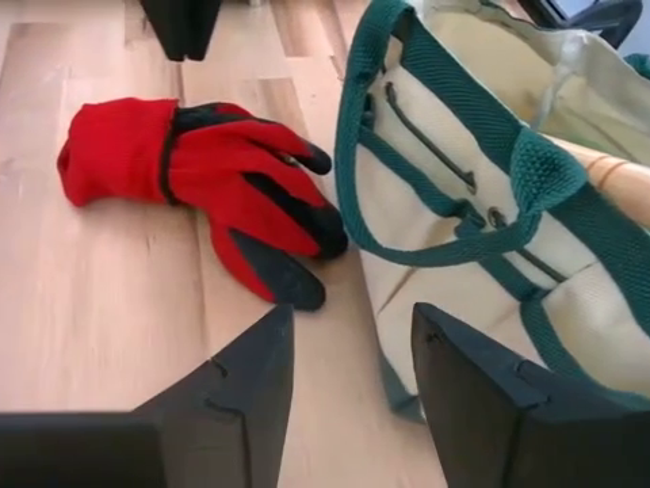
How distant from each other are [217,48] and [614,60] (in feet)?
1.021

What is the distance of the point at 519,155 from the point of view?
14.5 cm

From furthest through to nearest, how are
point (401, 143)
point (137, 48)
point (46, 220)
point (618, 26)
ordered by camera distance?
point (618, 26), point (137, 48), point (46, 220), point (401, 143)

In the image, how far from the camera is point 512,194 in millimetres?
158

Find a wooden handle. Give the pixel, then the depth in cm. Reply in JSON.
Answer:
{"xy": [623, 174], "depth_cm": 14.0}

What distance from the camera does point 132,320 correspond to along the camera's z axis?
24.7cm

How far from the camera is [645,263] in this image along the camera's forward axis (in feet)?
0.444

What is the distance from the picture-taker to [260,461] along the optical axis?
0.067 metres

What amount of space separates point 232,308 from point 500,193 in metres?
0.165

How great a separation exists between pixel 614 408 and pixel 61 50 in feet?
1.434

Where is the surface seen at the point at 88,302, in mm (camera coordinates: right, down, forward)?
(-136, 34, 249)

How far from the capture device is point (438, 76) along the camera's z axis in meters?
0.175

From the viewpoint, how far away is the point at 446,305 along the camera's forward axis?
198 mm

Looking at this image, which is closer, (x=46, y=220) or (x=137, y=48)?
(x=46, y=220)

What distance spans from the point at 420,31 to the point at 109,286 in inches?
8.44

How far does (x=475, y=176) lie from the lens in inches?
6.82

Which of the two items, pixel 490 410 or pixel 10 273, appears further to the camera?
pixel 10 273

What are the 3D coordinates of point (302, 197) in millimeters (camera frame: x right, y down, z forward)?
(-13, -26, 250)
